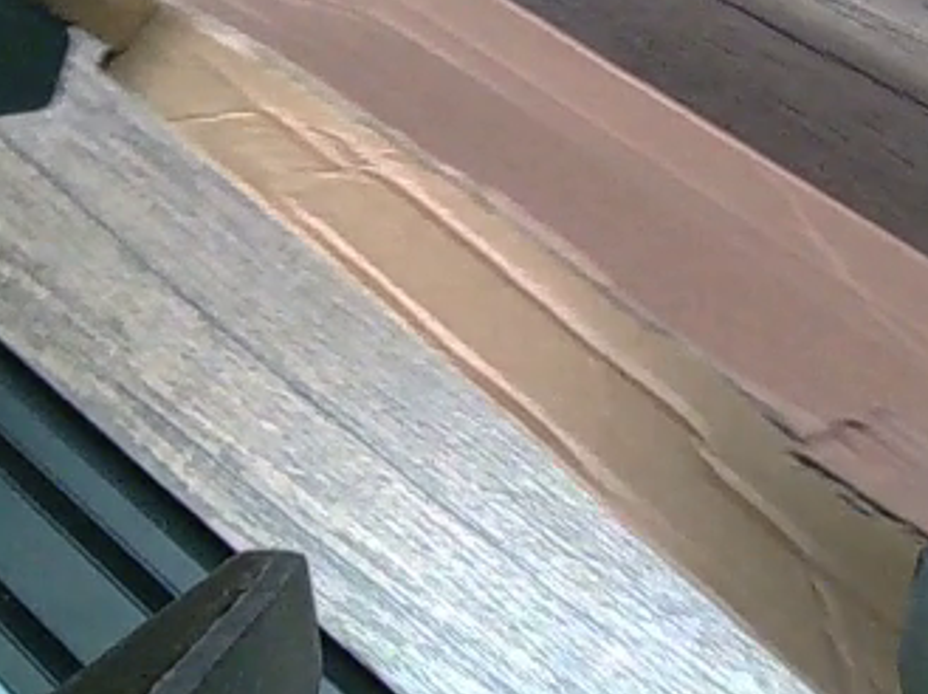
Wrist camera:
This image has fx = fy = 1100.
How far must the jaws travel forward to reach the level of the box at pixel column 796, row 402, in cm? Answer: About 2.5 cm along the axis.
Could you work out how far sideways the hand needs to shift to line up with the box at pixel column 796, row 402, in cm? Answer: Looks like 1.9 cm to the right.
